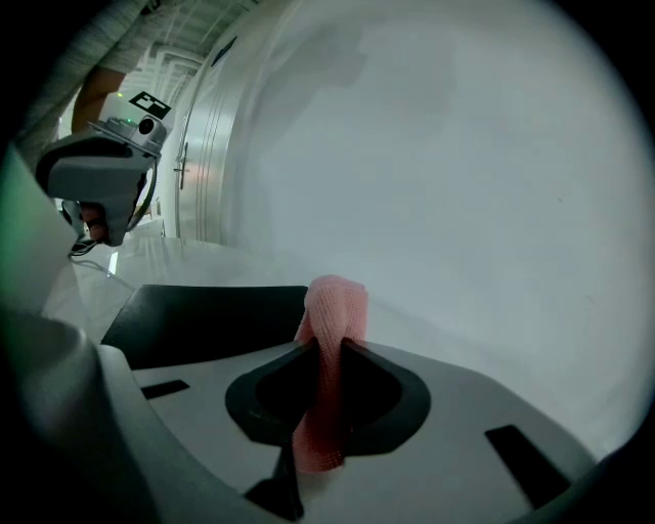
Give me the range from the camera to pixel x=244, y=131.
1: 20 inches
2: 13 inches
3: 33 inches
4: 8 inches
2

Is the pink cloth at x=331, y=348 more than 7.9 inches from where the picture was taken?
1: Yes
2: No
2

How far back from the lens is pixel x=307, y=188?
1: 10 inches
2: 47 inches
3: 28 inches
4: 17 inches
1

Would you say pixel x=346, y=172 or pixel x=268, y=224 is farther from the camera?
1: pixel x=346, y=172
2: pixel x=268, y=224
2

